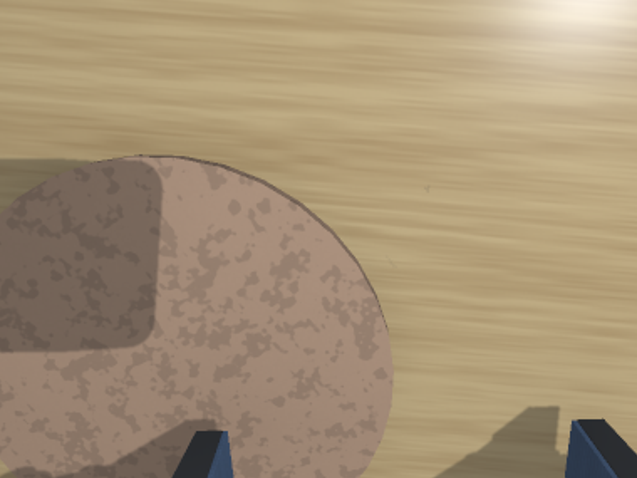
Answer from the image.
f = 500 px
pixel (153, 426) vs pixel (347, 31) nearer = pixel (347, 31)
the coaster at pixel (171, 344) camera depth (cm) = 11.0
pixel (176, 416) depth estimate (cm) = 11.5
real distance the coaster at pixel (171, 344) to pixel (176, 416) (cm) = 1.9
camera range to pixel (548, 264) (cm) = 10.5
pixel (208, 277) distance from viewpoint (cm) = 10.6
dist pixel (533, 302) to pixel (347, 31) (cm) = 6.8
